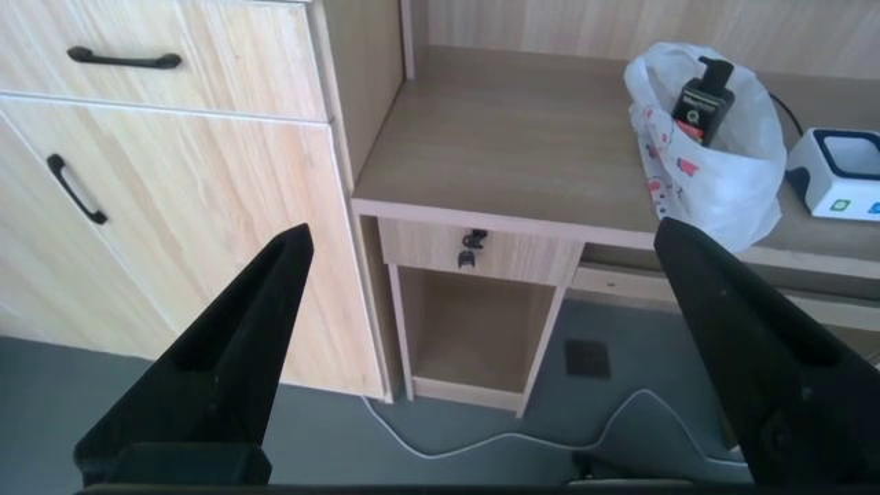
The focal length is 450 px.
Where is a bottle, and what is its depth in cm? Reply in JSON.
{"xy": [704, 103], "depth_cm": 54.9}
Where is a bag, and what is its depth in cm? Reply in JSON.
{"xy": [712, 184], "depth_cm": 43.5}
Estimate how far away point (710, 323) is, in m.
0.103
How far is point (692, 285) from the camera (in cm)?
11.1
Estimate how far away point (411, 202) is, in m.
0.543
